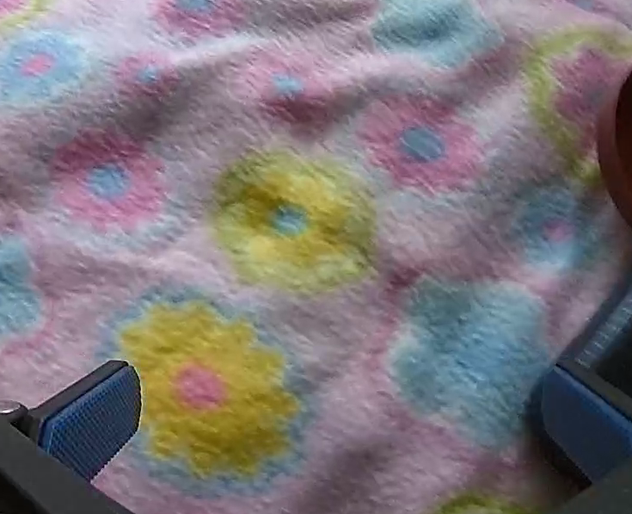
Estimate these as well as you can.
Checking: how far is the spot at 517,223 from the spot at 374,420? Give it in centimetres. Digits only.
8.4
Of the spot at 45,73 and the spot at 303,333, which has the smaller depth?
spot at 303,333
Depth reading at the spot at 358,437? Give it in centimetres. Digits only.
18.7
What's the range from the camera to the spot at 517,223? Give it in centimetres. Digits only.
21.5
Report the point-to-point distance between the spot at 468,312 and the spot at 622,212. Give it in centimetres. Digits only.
6.5
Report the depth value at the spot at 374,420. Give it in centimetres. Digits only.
18.9
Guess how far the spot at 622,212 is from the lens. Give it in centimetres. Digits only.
20.2
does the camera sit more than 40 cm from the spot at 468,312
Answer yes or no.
no
